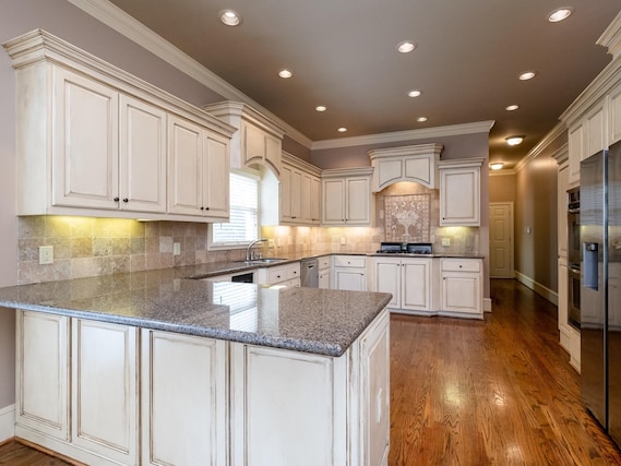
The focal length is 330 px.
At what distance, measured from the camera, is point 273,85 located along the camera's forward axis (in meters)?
3.83

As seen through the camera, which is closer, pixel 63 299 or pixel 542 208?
pixel 63 299

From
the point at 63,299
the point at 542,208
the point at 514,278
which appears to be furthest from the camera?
the point at 514,278

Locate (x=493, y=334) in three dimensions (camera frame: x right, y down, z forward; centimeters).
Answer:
(226, 125, 399)

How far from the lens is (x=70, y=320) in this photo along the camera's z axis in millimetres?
1696

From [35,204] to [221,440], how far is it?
1664 mm

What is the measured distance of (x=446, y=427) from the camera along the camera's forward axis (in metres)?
2.09

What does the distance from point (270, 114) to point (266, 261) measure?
7.33 feet

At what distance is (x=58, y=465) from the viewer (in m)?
1.73

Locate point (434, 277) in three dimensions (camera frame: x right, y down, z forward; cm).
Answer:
(184, 66, 480)

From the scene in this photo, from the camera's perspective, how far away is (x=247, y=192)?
13.9 feet

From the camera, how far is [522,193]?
7886 millimetres

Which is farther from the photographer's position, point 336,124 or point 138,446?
point 336,124

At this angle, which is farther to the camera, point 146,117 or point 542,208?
point 542,208

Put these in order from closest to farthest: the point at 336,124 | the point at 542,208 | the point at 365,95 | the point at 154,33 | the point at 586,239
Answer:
the point at 586,239, the point at 154,33, the point at 365,95, the point at 336,124, the point at 542,208

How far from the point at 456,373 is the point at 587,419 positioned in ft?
2.98

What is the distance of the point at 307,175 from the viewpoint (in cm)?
525

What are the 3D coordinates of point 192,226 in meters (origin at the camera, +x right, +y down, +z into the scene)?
(-1.18, -0.07, 3.28)

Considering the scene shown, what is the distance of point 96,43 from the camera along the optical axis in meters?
2.45

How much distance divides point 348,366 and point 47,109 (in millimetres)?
2077

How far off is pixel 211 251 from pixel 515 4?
343 centimetres

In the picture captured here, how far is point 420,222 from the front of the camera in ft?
17.9

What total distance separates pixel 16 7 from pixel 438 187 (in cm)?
490
